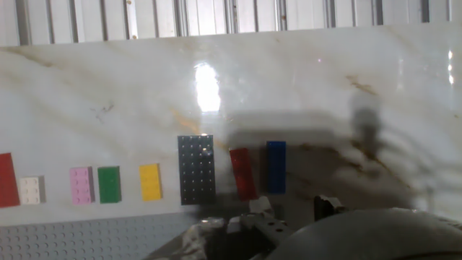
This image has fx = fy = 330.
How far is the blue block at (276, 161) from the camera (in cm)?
29.8
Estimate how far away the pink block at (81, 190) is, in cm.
29.3
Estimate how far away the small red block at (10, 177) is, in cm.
29.3
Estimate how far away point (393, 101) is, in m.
0.31
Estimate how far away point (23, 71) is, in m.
0.29
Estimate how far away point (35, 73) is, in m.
0.29
